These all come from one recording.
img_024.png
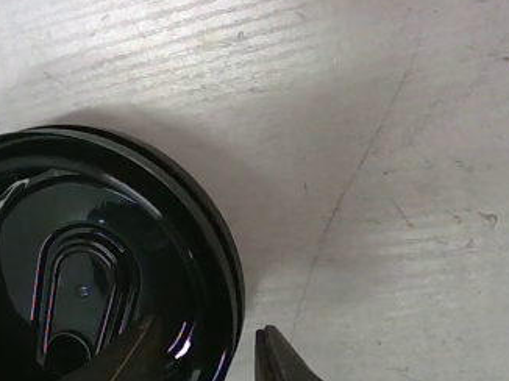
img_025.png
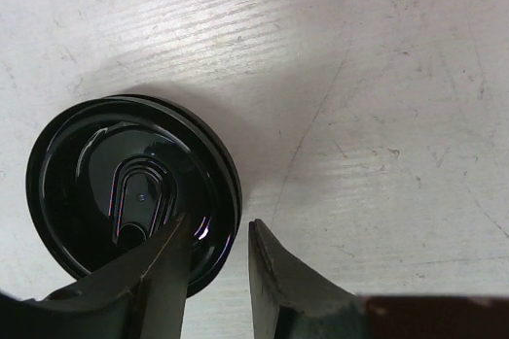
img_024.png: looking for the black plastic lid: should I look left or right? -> left
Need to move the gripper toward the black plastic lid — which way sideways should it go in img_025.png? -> left
